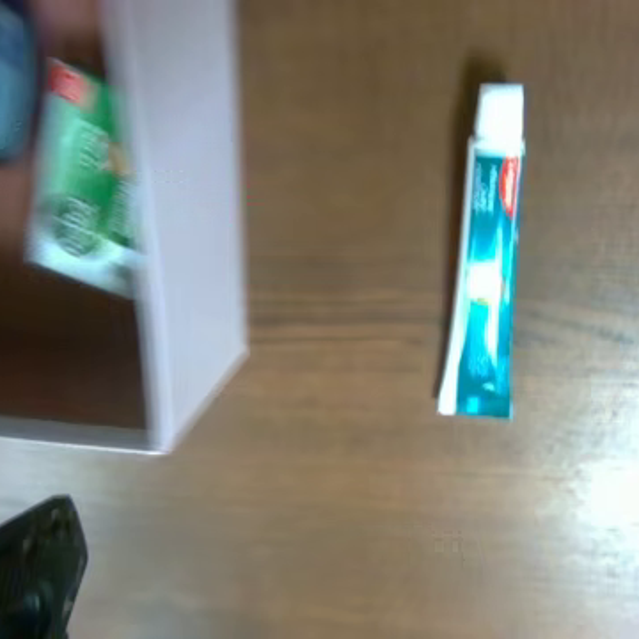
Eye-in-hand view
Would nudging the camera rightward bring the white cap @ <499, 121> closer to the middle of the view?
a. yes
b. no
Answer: a
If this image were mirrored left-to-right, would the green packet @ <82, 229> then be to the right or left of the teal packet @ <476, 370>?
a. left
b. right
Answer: b
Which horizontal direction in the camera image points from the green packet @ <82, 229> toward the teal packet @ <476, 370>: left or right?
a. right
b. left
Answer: a
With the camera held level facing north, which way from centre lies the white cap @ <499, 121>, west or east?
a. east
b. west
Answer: a
